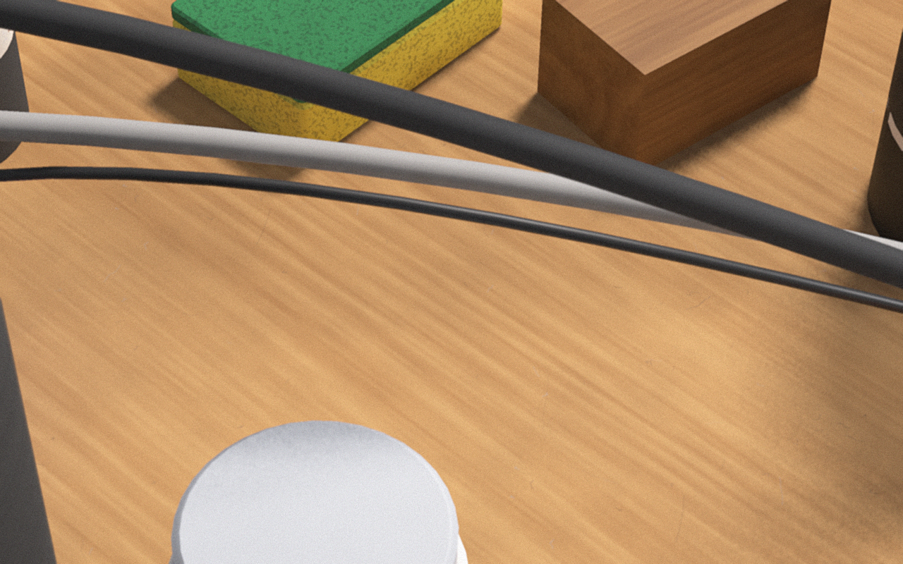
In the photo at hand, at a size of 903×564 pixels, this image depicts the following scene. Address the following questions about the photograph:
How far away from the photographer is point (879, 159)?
0.69 metres

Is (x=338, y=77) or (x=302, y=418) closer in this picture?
(x=338, y=77)

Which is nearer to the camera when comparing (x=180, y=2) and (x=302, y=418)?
(x=302, y=418)

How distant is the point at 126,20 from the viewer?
0.47 meters

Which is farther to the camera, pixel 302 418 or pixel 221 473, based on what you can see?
pixel 302 418

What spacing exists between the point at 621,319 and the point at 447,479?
0.271ft

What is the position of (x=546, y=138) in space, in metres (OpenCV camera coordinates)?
(0.021, -0.031, 0.472)

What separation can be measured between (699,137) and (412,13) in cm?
10.5

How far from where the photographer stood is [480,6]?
0.75 metres

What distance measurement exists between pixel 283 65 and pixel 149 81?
0.29 m

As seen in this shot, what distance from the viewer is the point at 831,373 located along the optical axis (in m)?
0.66

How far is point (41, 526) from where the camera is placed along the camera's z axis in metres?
0.39

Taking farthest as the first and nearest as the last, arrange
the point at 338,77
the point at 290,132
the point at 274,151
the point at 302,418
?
the point at 290,132 > the point at 302,418 > the point at 274,151 > the point at 338,77

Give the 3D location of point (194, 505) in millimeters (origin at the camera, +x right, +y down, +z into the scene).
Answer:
(-57, 49, 478)

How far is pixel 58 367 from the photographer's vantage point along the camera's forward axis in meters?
0.66

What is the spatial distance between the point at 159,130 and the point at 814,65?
30.2 centimetres

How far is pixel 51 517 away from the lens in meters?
0.62

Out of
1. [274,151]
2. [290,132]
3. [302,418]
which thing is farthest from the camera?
[290,132]

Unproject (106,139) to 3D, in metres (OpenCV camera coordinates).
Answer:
(-0.082, -0.034, 0.516)

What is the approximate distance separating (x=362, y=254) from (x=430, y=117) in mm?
227

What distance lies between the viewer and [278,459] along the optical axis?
487 mm

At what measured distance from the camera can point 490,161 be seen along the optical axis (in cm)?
72.1

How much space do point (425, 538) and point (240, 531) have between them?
0.04m
